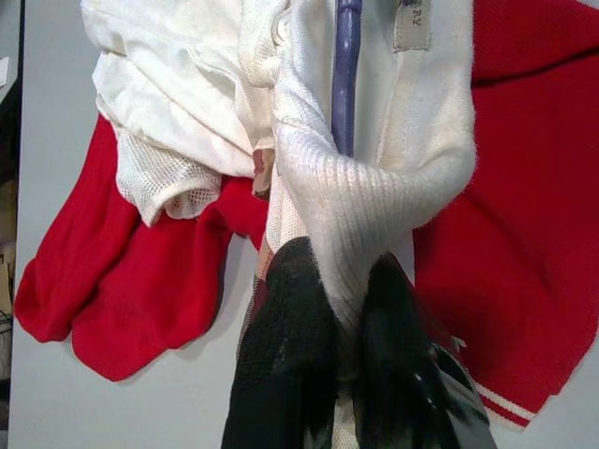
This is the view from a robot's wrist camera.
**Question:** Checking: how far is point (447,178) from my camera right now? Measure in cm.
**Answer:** 6.7

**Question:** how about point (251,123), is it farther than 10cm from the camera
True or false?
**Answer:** True.

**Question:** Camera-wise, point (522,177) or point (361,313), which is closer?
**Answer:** point (361,313)

